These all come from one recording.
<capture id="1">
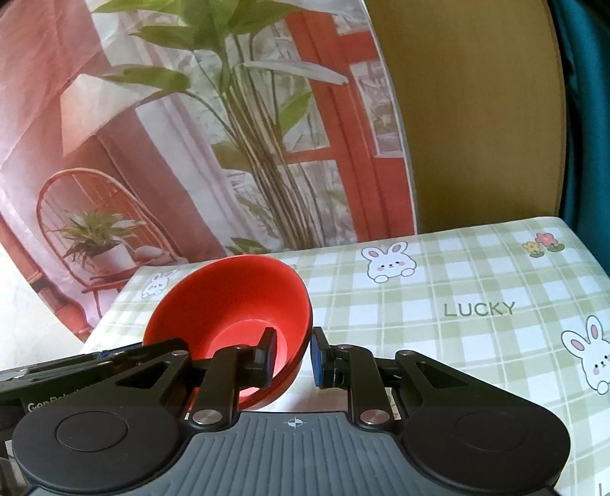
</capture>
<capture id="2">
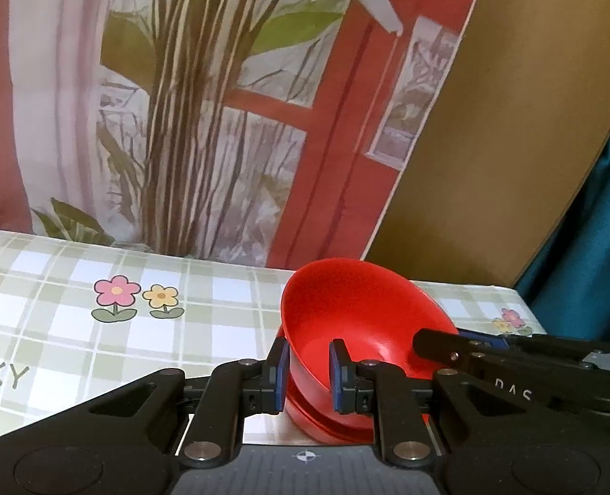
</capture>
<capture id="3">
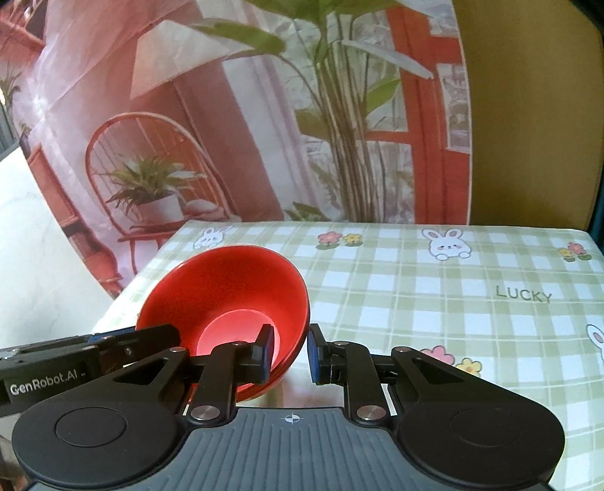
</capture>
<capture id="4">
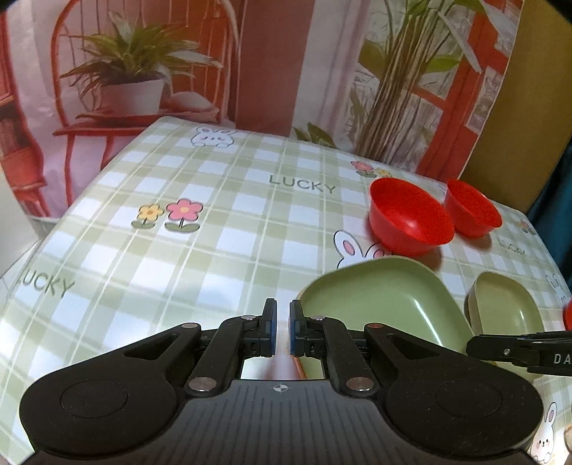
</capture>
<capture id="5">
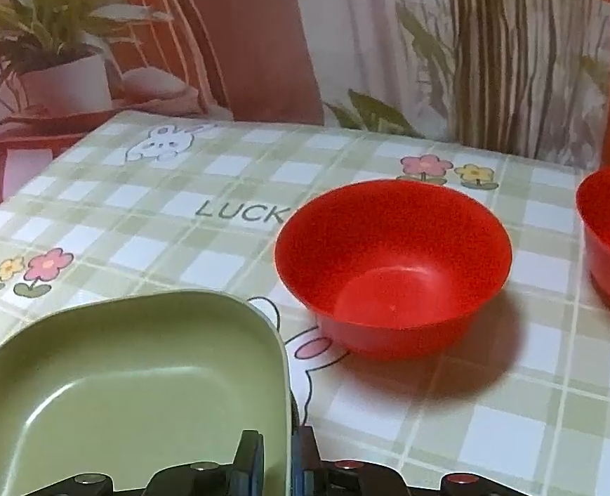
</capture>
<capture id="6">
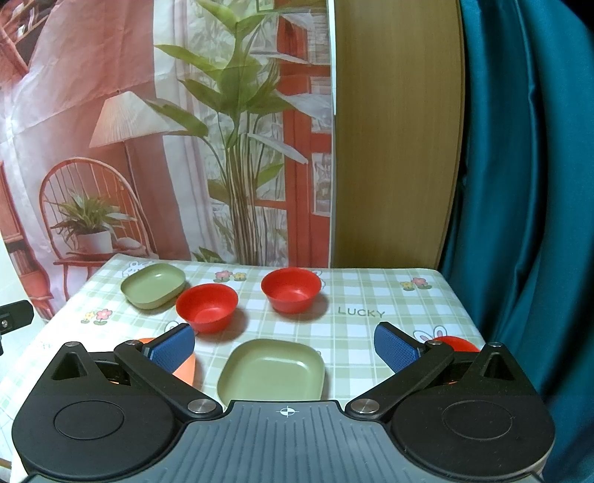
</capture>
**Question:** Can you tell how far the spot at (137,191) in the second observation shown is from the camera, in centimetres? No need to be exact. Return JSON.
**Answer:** {"result_cm": 31}

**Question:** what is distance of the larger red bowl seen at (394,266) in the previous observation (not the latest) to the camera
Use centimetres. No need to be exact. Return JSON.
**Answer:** {"result_cm": 32}

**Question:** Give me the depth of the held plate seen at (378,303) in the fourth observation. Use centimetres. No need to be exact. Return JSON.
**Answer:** {"result_cm": 21}

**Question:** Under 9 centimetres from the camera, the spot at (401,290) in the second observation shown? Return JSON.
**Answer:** {"result": false}

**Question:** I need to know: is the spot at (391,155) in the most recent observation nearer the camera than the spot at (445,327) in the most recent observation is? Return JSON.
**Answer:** {"result": false}

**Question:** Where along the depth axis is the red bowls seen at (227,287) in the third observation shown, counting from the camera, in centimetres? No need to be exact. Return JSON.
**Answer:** {"result_cm": 20}

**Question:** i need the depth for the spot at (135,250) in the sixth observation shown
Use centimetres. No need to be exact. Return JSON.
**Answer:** {"result_cm": 79}

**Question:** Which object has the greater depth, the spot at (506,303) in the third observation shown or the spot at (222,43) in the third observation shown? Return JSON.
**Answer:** {"result": "spot at (222,43) in the third observation shown"}

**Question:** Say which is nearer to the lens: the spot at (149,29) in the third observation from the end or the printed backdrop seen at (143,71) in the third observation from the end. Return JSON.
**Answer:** {"result": "spot at (149,29) in the third observation from the end"}

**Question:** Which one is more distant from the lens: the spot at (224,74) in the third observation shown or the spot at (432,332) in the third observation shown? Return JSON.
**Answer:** {"result": "spot at (224,74) in the third observation shown"}

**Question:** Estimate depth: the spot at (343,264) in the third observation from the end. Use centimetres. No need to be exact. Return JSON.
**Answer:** {"result_cm": 26}

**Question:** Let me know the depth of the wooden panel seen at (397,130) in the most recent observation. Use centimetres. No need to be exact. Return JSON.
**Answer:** {"result_cm": 56}

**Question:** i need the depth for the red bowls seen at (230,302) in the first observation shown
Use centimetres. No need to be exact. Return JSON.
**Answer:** {"result_cm": 20}

